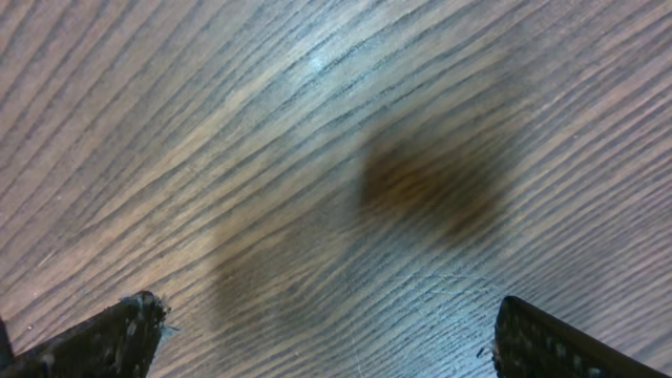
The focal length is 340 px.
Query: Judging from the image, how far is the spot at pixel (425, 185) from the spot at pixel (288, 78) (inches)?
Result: approx 2.5 inches
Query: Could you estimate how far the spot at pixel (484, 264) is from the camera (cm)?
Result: Depth: 12.8 centimetres.
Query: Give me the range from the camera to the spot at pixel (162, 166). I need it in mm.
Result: Roughly 138 millimetres.
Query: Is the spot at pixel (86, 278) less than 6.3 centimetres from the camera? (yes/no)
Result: No
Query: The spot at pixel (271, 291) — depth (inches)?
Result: The camera is 5.6 inches from the spot at pixel (271, 291).
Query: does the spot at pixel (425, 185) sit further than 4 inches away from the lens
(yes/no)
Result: Yes
